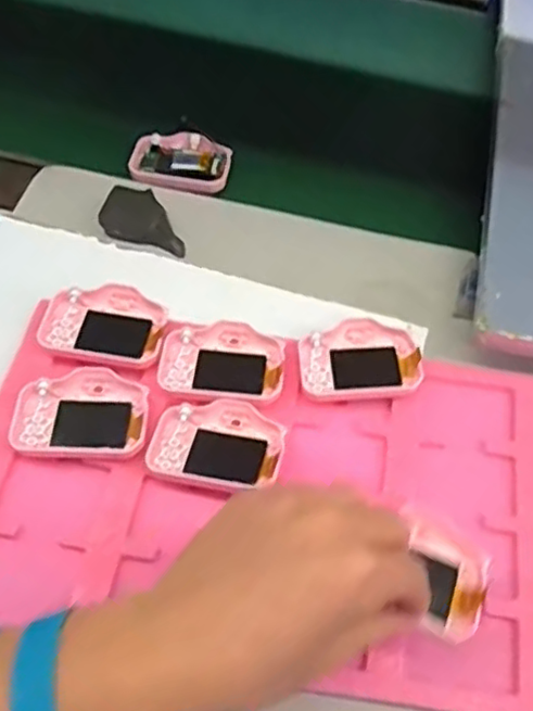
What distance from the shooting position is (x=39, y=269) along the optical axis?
1.791 ft

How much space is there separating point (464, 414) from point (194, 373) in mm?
188

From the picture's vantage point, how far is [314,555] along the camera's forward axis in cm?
28.4

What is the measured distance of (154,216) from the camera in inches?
21.88

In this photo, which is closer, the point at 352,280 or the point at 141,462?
the point at 141,462

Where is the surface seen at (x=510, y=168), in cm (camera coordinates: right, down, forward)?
(19.4, -14.8, 54.6)

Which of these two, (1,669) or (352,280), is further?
(352,280)

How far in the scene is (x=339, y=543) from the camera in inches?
11.25

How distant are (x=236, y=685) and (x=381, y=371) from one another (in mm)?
258

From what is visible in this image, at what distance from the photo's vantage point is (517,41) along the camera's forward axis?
2.175 ft

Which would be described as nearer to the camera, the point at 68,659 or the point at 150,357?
the point at 68,659

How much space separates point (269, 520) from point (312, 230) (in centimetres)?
31.1

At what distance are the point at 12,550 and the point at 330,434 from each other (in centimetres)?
20.9

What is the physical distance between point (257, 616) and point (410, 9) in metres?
0.790

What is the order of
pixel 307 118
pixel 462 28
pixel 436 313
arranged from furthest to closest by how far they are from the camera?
pixel 462 28, pixel 307 118, pixel 436 313

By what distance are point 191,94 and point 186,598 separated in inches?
21.05

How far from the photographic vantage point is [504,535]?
0.426 metres

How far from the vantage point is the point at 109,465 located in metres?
0.443

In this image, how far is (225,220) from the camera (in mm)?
564

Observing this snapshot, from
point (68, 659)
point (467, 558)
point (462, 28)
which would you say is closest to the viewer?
point (68, 659)

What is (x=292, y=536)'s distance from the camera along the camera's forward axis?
291 millimetres

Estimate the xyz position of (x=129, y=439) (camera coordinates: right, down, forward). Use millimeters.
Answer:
(-87, 54, 447)

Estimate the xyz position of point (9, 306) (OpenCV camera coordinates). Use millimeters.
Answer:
(-192, -36, 533)
